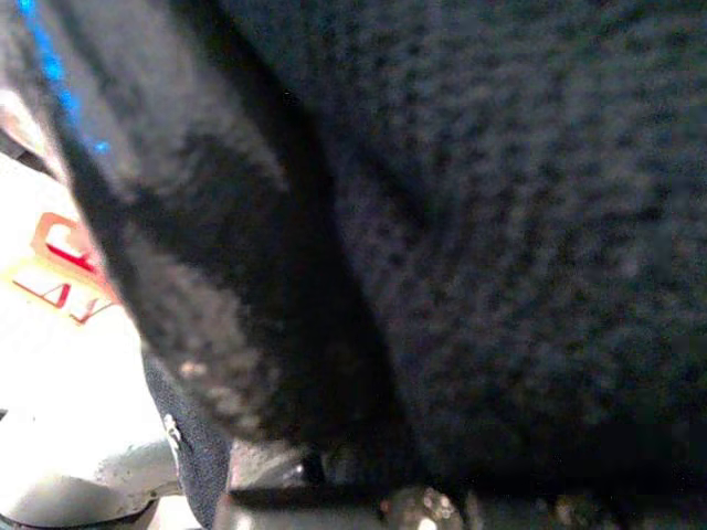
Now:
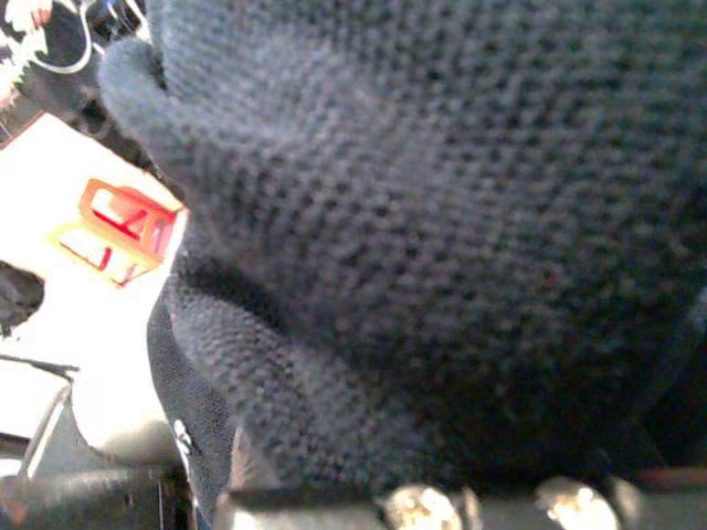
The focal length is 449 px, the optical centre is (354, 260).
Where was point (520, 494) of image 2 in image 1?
on the gripper
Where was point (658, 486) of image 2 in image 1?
on the gripper
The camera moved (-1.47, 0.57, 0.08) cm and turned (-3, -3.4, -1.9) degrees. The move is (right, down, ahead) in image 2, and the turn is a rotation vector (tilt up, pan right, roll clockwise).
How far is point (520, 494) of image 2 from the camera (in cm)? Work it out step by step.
Match in image 1: it moves with the camera, so can't triangulate
Estimated depth: about 6.6 cm
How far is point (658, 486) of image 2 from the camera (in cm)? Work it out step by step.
Match in image 1: it moves with the camera, so can't triangulate
Estimated depth: about 6.0 cm
